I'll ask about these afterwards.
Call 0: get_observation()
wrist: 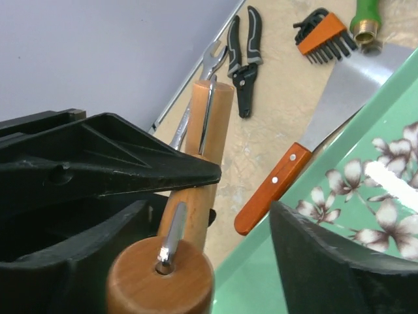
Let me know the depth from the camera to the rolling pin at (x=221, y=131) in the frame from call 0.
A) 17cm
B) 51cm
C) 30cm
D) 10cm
A)
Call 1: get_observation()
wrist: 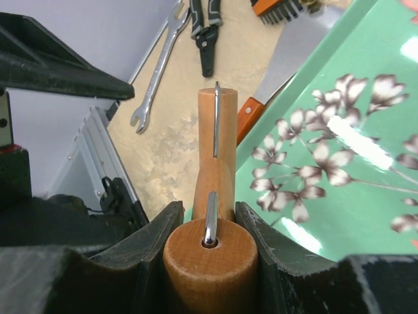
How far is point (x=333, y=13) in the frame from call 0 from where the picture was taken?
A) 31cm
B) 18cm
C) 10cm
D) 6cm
A)
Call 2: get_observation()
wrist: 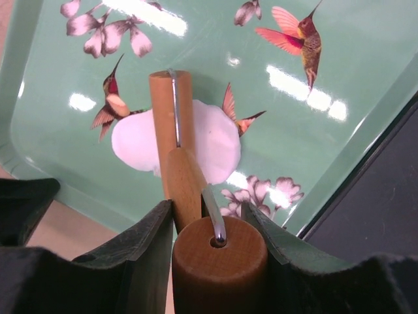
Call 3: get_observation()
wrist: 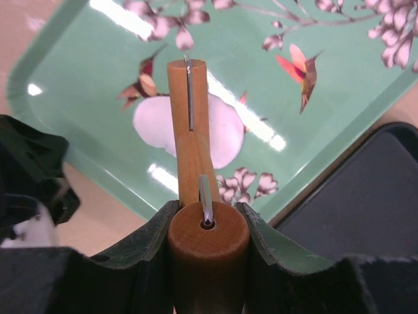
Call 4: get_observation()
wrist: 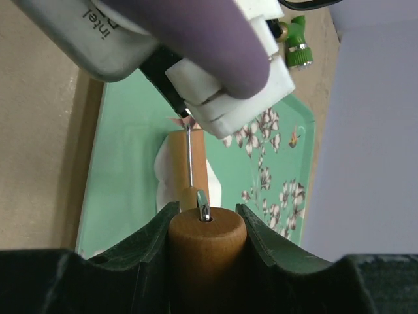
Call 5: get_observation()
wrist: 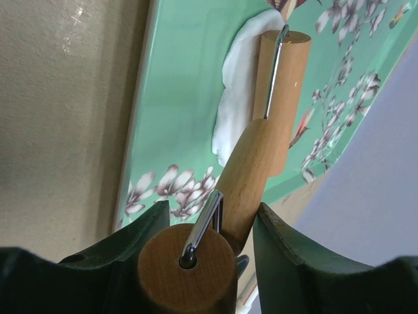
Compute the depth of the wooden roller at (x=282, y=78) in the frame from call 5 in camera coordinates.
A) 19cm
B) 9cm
A)
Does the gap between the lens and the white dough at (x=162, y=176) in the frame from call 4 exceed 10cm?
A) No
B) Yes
B)
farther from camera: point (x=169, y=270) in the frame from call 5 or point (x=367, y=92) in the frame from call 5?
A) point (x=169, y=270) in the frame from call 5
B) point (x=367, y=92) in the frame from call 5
B)
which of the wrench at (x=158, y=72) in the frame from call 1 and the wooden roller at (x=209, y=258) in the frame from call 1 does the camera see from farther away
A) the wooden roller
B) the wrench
B)
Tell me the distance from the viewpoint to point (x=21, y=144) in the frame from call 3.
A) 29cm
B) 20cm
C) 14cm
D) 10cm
B)
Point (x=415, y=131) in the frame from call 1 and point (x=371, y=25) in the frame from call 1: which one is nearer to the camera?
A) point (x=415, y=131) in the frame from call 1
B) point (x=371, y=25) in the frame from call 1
A)
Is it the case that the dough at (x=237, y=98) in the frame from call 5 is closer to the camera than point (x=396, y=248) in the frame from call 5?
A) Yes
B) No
A)
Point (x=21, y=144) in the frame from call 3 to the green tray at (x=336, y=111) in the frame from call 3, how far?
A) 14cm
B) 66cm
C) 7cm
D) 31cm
D)
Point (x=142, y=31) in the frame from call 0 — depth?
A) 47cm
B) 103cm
A)
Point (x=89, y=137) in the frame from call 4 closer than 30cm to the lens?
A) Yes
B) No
A)
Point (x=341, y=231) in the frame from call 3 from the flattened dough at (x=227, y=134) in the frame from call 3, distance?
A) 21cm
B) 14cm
A)
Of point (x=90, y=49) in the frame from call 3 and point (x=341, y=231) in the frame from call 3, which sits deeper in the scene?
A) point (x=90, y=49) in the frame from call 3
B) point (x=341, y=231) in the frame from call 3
B)
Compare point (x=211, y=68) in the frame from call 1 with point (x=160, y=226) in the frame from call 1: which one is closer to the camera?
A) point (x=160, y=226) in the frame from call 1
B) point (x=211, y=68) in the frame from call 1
A)
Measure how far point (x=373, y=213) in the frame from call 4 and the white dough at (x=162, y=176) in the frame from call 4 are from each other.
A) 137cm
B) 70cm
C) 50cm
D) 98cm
C)
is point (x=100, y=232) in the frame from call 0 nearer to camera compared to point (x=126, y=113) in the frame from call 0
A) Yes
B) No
A)
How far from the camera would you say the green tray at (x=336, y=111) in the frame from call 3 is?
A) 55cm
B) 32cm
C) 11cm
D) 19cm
B)
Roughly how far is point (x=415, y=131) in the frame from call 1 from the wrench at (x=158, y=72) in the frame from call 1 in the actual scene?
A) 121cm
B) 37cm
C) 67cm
B)
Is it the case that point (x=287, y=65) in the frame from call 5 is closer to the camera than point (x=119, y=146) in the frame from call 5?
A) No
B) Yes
A)
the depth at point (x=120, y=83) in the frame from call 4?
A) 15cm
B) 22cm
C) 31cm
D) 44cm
B)
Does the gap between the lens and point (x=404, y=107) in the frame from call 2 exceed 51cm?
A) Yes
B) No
B)
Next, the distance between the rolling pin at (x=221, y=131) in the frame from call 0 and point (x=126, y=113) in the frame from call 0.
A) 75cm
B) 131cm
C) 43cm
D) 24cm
C)
